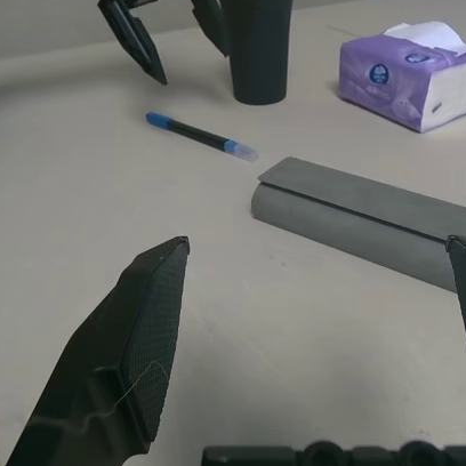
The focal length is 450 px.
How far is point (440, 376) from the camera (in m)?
0.23
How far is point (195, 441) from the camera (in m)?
0.21
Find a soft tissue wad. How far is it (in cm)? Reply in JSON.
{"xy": [420, 87], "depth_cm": 42.6}
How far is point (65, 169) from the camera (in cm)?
40.0
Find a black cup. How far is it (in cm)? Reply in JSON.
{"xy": [256, 5], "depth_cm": 43.7}
